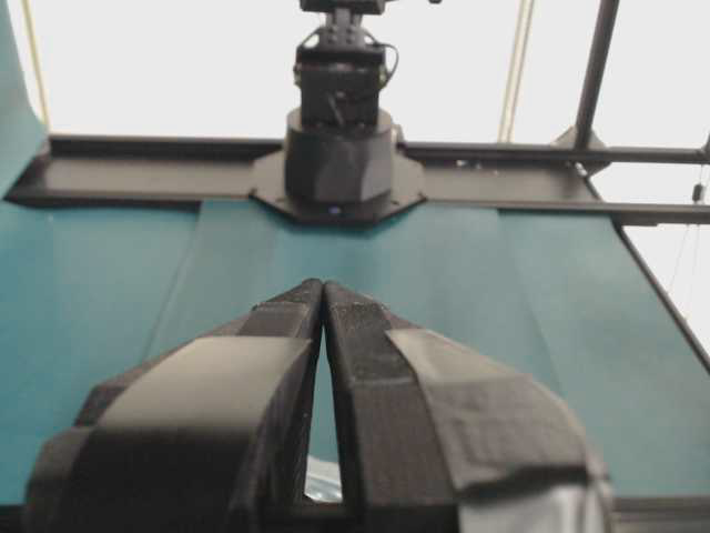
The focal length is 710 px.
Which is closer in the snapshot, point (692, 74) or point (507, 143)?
point (507, 143)

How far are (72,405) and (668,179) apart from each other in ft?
2.375

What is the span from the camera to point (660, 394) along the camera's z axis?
54.1cm

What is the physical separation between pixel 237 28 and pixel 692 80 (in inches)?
28.70

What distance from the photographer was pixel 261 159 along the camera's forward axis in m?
0.854

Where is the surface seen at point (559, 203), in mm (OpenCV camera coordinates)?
(244, -65, 791)

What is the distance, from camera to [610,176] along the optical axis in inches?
34.34

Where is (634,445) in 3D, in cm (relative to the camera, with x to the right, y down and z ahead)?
(20.7, 13.0, 49.7)

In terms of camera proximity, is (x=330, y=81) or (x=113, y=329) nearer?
(x=113, y=329)

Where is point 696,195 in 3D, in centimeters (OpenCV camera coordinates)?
(41.9, -7.8, 83.1)

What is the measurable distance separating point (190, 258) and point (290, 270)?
0.100 metres

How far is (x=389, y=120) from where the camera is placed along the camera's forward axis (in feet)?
2.493

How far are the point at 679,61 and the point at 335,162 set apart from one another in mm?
699

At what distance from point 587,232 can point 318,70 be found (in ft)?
1.080

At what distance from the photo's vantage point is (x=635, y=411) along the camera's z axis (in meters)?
0.526

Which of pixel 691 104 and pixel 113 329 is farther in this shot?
pixel 691 104

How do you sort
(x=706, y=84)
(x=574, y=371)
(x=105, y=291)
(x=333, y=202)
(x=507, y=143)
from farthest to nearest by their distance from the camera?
1. (x=706, y=84)
2. (x=507, y=143)
3. (x=333, y=202)
4. (x=105, y=291)
5. (x=574, y=371)

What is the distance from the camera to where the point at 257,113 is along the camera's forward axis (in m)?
1.175

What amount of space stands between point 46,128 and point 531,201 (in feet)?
2.015

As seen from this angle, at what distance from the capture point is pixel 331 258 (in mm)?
693

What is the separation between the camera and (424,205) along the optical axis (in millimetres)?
790

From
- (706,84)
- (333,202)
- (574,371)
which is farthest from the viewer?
(706,84)

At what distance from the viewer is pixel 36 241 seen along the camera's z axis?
2.349 ft
